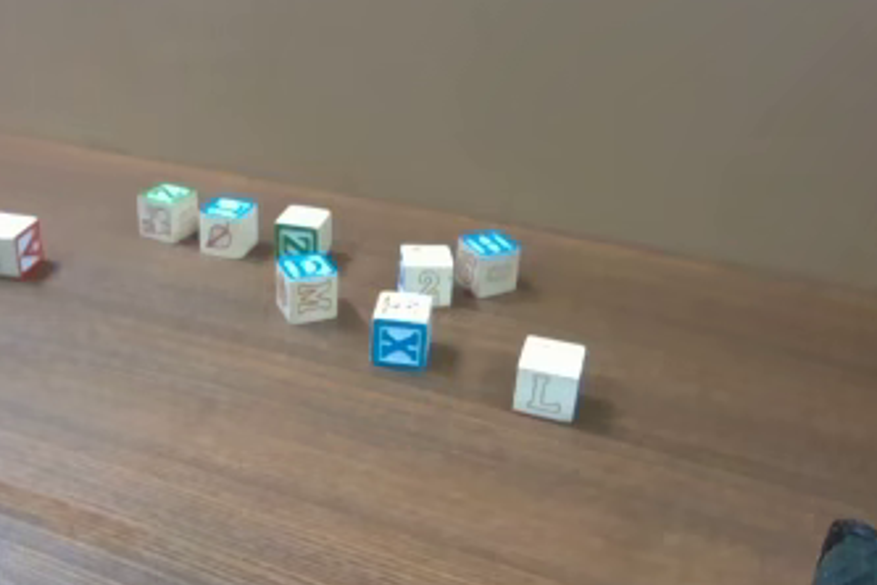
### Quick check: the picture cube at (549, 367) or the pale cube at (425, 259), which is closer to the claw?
picture cube

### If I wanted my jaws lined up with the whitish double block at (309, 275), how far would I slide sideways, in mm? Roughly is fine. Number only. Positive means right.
-56

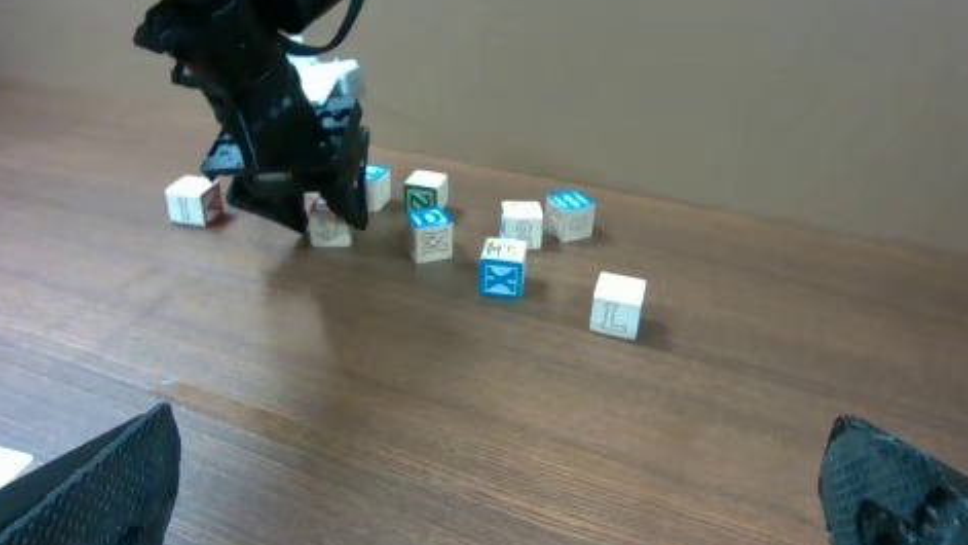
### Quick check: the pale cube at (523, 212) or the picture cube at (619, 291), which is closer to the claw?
picture cube

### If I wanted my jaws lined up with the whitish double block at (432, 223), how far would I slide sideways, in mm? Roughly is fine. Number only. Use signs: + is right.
-53

